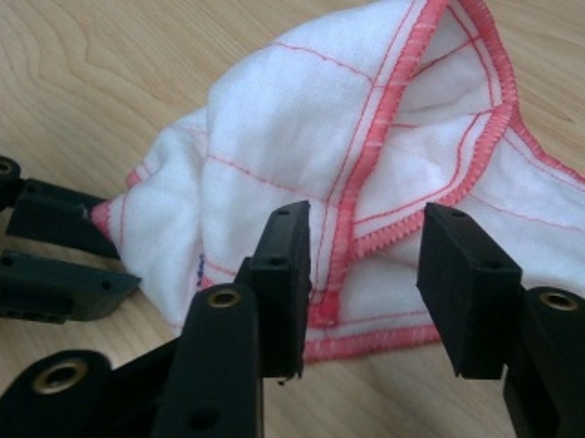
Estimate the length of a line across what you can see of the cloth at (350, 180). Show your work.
Real span ≈ 19.4 cm
Opposite edges: (96, 210), (552, 157)
Apparent span = √((552 - 96)² + (210 - 157)²) = 459 px
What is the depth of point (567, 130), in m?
0.204
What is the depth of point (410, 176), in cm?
15.0
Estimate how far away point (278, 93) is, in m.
0.134
